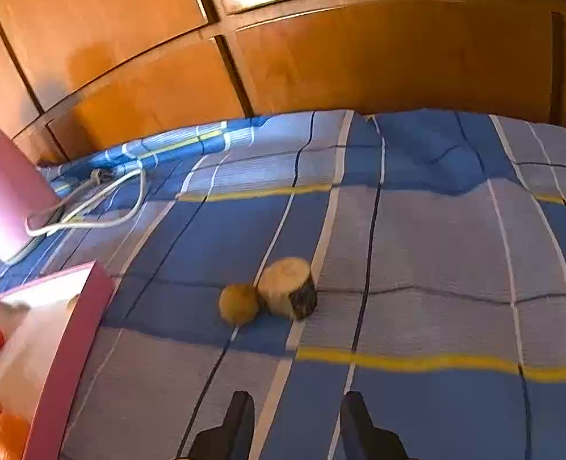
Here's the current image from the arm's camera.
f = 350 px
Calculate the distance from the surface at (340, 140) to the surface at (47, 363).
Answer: Looks like 326 mm.
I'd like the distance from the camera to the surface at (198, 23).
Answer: 376 mm, roughly.
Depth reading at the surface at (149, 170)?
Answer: It's roughly 460 mm from the lens.
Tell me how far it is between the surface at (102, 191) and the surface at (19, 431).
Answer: About 387 mm.
